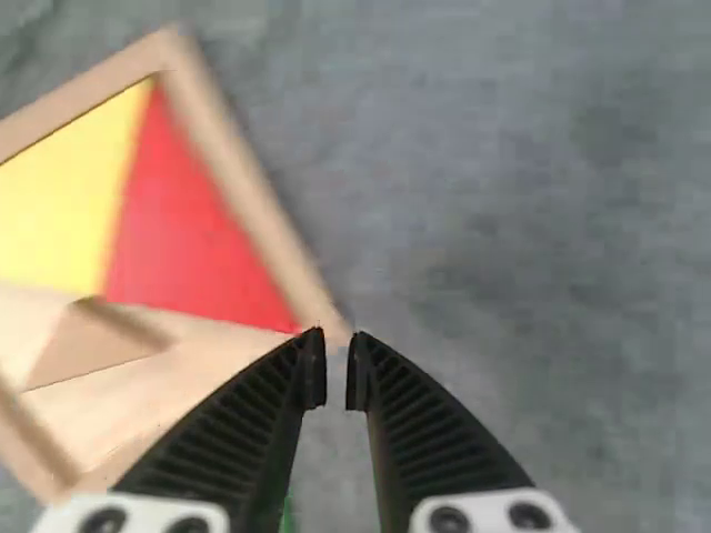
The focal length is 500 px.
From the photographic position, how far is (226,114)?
0.17 metres

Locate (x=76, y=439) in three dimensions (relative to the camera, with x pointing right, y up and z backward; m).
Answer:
(-0.104, -0.062, -0.181)

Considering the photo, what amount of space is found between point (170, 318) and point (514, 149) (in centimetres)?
14.0

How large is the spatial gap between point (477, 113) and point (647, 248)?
0.298 ft

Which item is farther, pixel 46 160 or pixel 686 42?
pixel 686 42

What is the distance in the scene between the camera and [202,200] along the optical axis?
16.6cm

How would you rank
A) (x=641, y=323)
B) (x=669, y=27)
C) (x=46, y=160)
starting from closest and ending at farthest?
1. (x=46, y=160)
2. (x=669, y=27)
3. (x=641, y=323)

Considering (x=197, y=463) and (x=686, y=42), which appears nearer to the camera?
(x=197, y=463)

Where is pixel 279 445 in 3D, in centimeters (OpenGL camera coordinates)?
(-1.6, -3.3, -9.3)

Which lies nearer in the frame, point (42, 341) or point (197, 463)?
point (197, 463)

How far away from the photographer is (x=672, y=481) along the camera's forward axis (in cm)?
22.7

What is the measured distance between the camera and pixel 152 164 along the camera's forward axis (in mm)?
162

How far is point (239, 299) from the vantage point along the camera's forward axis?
0.17 meters

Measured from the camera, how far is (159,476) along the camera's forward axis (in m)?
0.08

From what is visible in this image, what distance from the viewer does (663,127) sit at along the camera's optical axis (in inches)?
7.70

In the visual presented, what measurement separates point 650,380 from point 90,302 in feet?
0.73

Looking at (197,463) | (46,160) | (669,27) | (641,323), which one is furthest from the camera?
(641,323)

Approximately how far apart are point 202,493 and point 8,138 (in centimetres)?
13.6

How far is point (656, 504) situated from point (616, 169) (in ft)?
0.51

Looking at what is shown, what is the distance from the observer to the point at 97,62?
6.38 inches

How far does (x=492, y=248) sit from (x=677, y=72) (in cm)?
9.7

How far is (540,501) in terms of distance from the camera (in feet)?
0.25

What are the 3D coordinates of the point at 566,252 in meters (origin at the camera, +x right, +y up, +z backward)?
(0.079, 0.006, -0.200)
